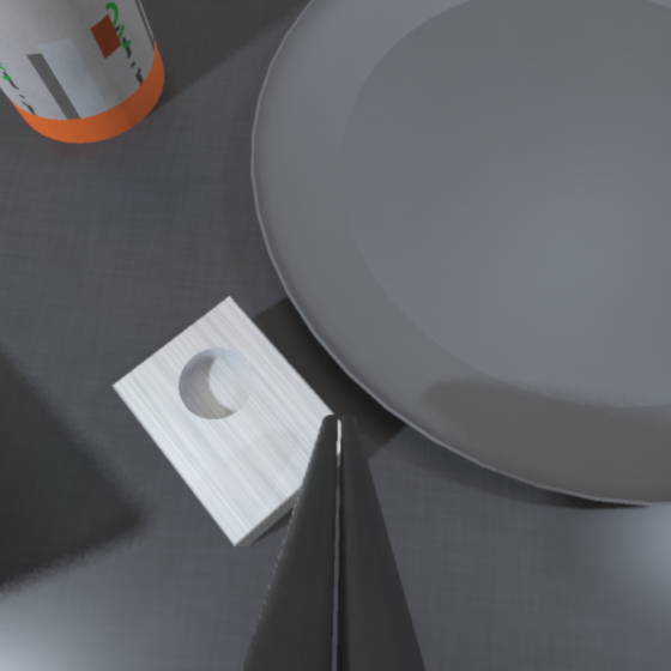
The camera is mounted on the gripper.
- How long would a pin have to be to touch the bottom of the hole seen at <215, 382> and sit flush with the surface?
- About 0.4 in.
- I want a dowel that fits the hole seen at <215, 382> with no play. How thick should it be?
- About 1.0 in.
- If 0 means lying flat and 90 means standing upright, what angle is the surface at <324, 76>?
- About 22°.
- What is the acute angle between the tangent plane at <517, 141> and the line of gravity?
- About 90°.
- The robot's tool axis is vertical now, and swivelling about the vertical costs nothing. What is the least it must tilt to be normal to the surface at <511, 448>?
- About 26°.
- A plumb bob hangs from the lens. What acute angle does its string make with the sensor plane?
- About 70°.
